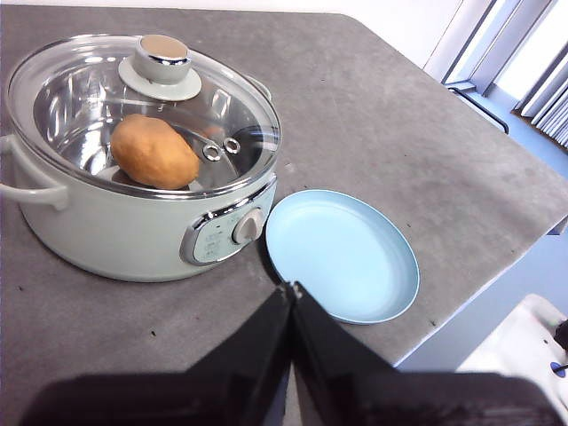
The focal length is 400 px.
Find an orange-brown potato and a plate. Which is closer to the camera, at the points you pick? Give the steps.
Orange-brown potato: pixel (148, 150), depth ≈ 38.4 cm
Plate: pixel (332, 243), depth ≈ 51.3 cm
Comparison: 38.4 < 51.3
Answer: orange-brown potato
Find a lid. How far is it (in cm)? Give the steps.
Pixel: (69, 97)
Edges: (11, 116), (276, 116)
Size in pixels = 276 − 11 = 265 px
True size ≈ 23.8 cm
Depth = focal length × true size / size in pixels = 400 × 23.8 / 265 = 35.9 cm
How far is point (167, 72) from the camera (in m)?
0.337
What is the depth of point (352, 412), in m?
0.055
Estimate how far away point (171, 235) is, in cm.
33.7
